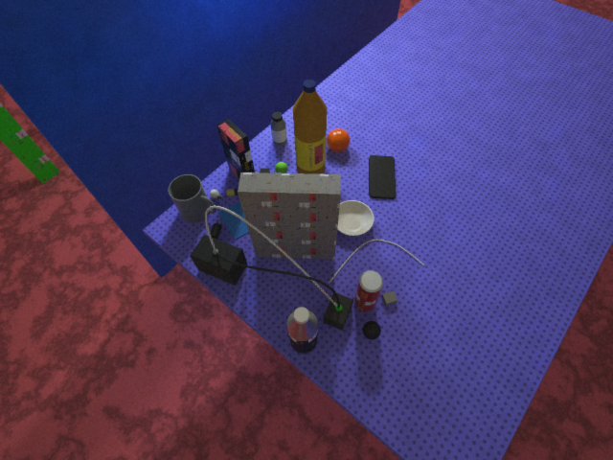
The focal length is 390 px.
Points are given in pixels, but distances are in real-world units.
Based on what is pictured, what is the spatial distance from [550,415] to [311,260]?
1.176 metres

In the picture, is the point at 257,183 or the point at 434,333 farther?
the point at 434,333

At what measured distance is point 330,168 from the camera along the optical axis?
119.8 cm

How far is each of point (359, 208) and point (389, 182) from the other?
0.438 ft

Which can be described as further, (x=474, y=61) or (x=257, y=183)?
(x=474, y=61)

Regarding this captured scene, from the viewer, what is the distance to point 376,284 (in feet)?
2.807

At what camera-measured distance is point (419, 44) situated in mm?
1504

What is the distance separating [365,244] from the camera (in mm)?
1059

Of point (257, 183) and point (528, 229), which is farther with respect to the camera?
point (528, 229)

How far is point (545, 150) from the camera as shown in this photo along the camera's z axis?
1.217m

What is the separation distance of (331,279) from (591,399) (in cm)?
125.1

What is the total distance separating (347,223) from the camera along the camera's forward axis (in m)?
1.090

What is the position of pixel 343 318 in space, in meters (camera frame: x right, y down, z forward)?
(0.086, 0.206, 0.908)

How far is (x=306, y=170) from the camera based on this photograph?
1.142 m

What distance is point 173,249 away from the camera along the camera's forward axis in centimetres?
106.3

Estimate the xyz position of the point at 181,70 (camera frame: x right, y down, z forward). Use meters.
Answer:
(-0.396, -0.505, 1.239)

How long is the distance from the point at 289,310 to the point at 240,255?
18.1 cm
